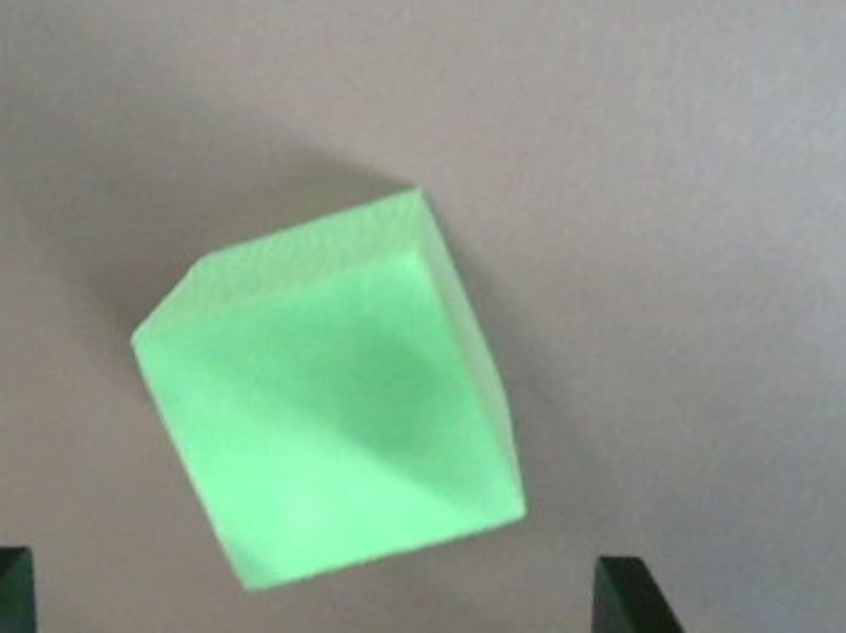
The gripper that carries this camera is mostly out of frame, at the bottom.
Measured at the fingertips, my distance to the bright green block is 4.0 centimeters.
